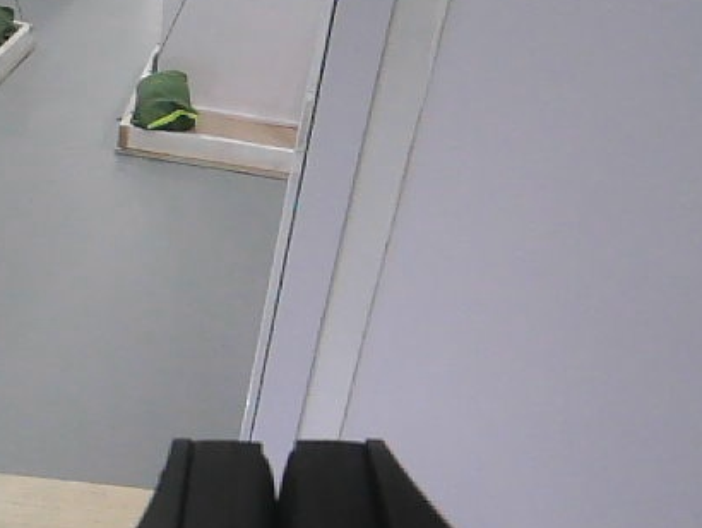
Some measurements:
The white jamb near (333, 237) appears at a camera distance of 21.2 in.
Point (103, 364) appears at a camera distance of 64.3 in.
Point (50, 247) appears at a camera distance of 78.0 in.
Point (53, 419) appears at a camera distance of 57.4 in.
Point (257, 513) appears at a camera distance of 3.6 in.
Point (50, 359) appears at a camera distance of 63.3 in.
